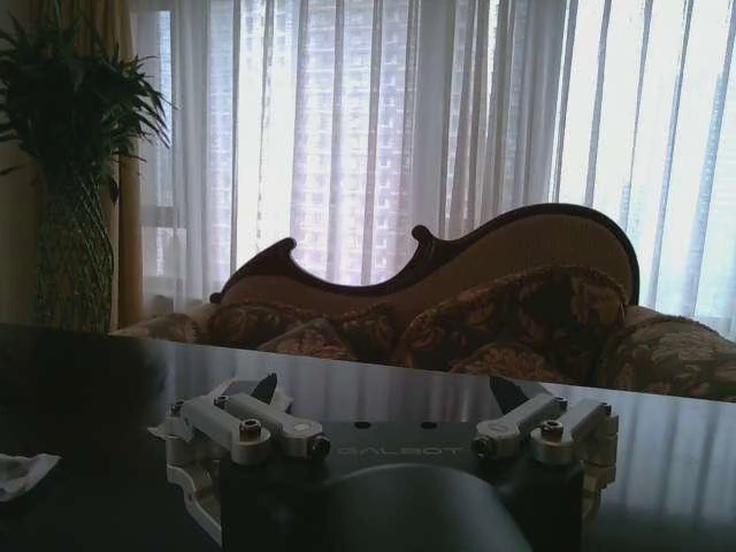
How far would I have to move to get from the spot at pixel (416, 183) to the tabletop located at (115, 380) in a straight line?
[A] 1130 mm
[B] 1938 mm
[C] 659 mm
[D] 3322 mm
[B]

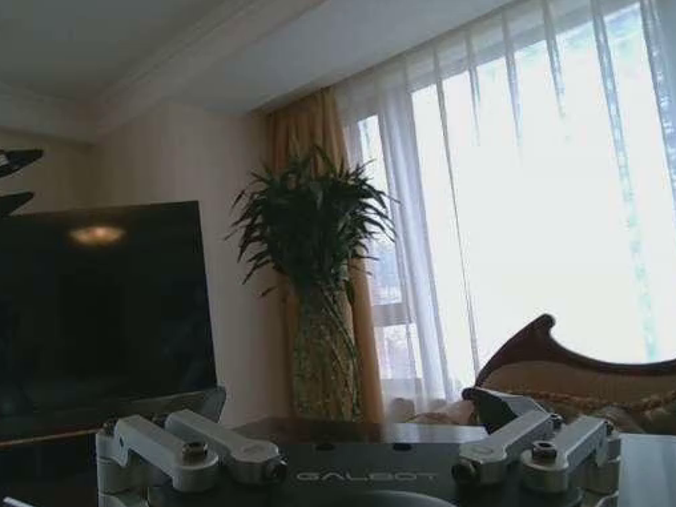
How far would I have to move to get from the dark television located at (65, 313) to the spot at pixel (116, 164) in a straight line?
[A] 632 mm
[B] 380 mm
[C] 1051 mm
[C]

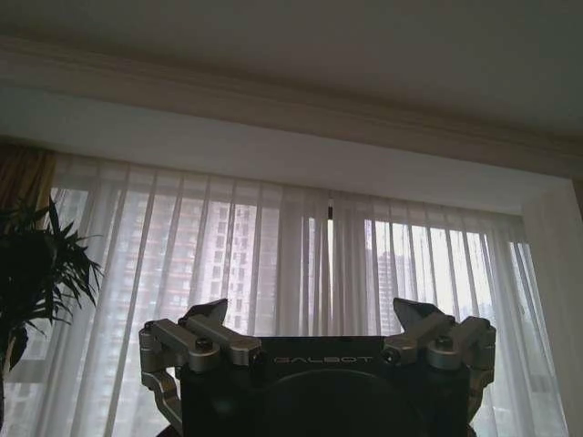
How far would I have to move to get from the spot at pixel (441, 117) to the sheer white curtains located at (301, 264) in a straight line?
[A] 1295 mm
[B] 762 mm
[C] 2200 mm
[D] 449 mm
[A]

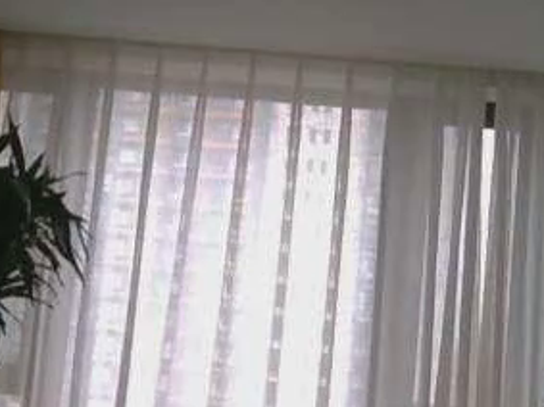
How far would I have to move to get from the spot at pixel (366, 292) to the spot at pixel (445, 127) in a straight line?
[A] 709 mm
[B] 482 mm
[A]

